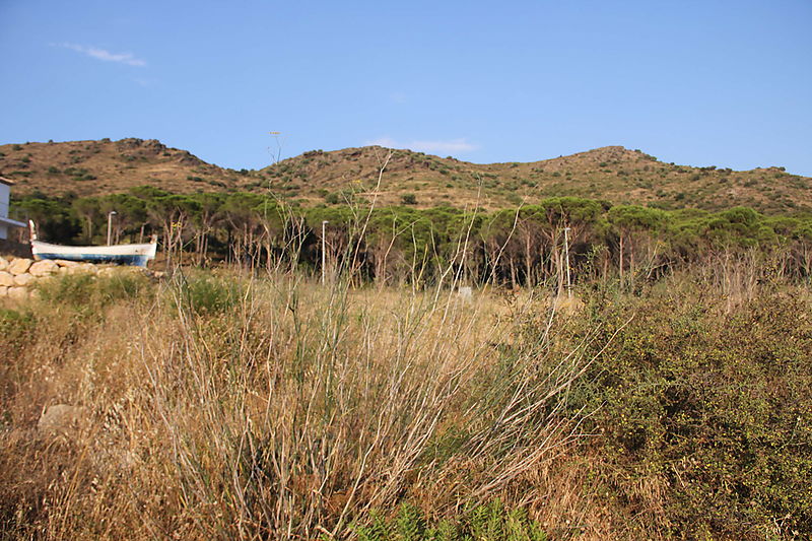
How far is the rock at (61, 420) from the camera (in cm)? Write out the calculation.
Endpoints: (38, 418), (84, 418)
Actual size ≈ 33.3 cm
Size in pixels = 84 − 38 = 46 px
Focal length ≈ 530 px
Distance = focal length × actual size ÷ size in pixels = 530 × 33.3 ÷ 46 = 383.7 cm
